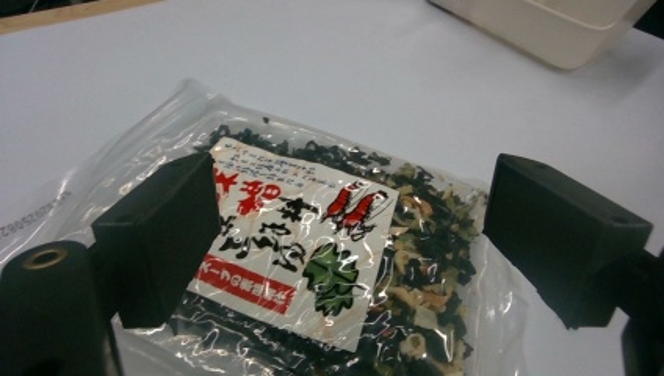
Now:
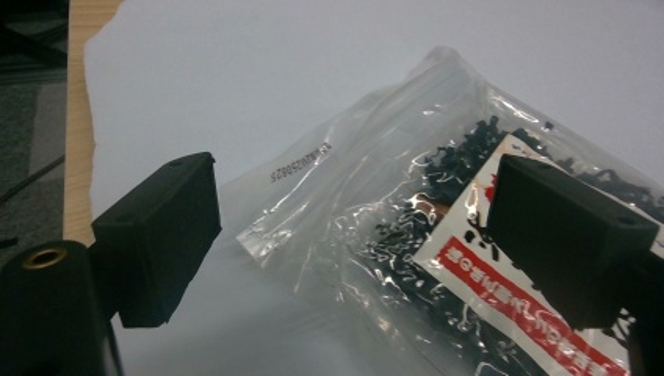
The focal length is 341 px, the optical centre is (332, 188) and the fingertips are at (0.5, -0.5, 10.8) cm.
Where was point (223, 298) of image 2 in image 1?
out of view
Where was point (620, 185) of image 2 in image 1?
[318, 151]
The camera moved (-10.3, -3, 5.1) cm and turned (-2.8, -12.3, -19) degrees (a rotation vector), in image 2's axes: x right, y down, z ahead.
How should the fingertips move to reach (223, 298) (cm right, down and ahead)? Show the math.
Same point in image 1: out of view, so can't triangulate
Depth ≈ 13.1 cm
Right of the camera = (x − centre x) × depth / focal length = (223 − 332) × 13.1 / 341 = -4.2 cm
Down from the camera = (y − centre y) × depth / focal length = (298 − 188) × 13.1 / 341 = 4.2 cm
Offset = (right, down, depth) − fingertips = (-4.2, 4.2, 13.1) − (0.5, -0.5, 10.8) = (-4.7, 4.7, 2.3) cm
Between the fingers? no
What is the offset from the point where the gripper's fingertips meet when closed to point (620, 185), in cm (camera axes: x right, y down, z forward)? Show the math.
Same point in image 1: (318, 151)
Lens distortion: small
Without the rotation = (318, 151) rotated by (2.8, 12.3, 19) degrees = (407, 143)
Disparity in x = 407 − 620 = -213 px
Pixels from centre = 407 − 332 = 75 px
Depth = (focal length × move right − pixels from centre × move ahead) / disparity = (341 × (-10.3) − 75 × 5.1) / (-213) = (-3512.3 − 382.5) / (-213) = -3894.8 / (-213) = 18.3 cm
Right of the camera ≈ 15.7 cm
Down from the camera ≈ -0.2 cm
Offset = (right, down, depth) − fingertips = (15.7, -0.2, 18.3) − (0.5, -0.5, 10.8) = (15.2, 0.3, 7.5) cm
Between the fingers? no
